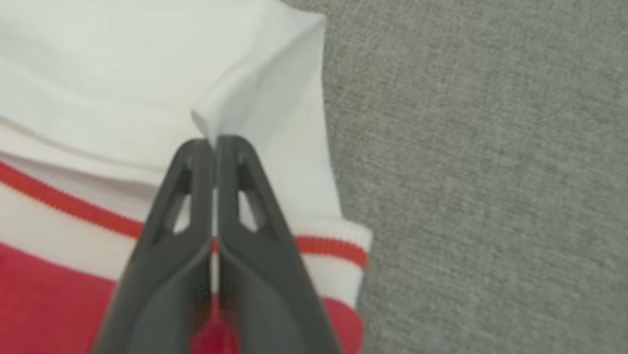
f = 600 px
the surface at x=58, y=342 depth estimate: 10.0 cm
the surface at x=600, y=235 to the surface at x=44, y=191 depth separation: 2.5 cm
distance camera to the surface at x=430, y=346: 11.7 cm
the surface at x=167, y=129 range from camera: 11.3 cm
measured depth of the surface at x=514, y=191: 13.4 cm
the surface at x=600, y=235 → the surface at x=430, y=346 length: 4.3 cm
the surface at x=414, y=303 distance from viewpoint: 11.9 cm
